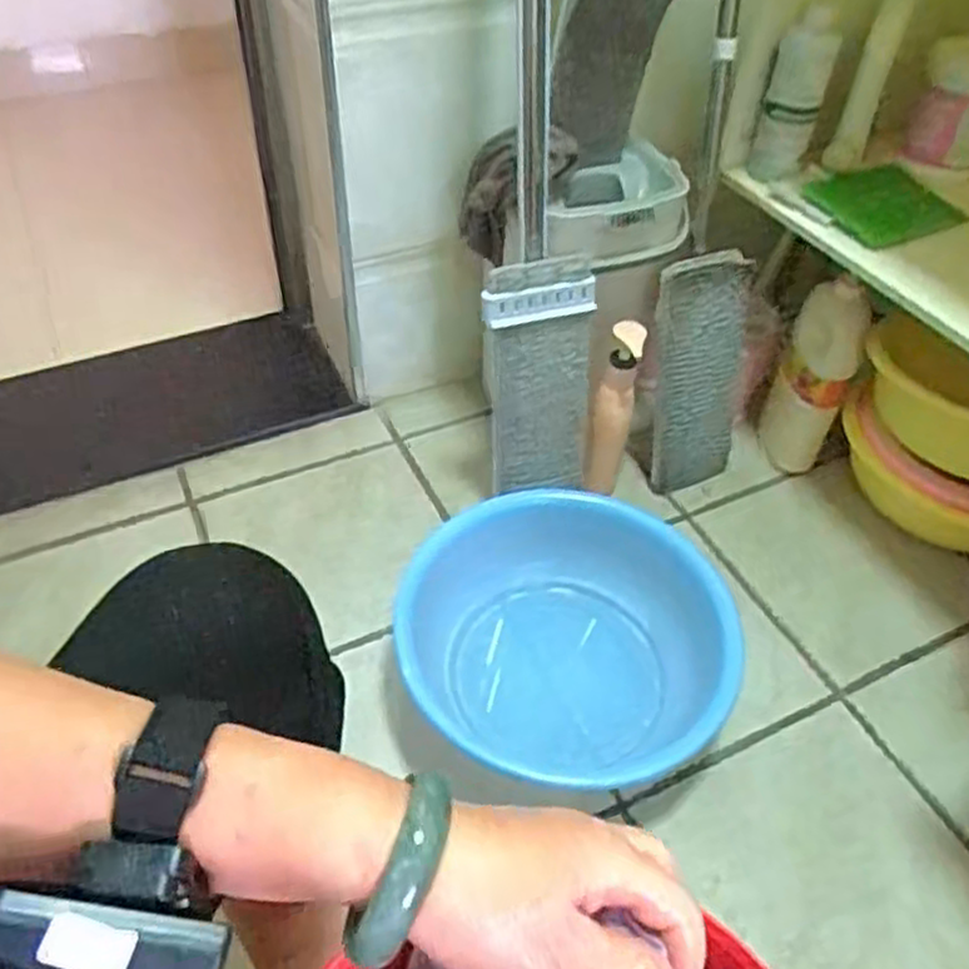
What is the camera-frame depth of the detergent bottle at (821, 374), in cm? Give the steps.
Edge pixels: (854, 277), (775, 468)
True size across the line of sight ≈ 29.0 cm
Apparent size = √((854 - 775)² + (468 - 277)²) = 207 px
Focal length ≈ 830 px
Depth = focal length × true size / apparent size = 830 × 29.0 / 207 = 116.3 cm
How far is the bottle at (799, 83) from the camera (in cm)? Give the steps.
Edge pixels: (822, 6), (766, 182)
True size across the line of sight ≈ 22.5 cm
Apparent size = √((822 - 766)² + (182 - 6)²) = 185 px
Depth = focal length × true size / apparent size = 830 × 22.5 / 185 = 100.9 cm
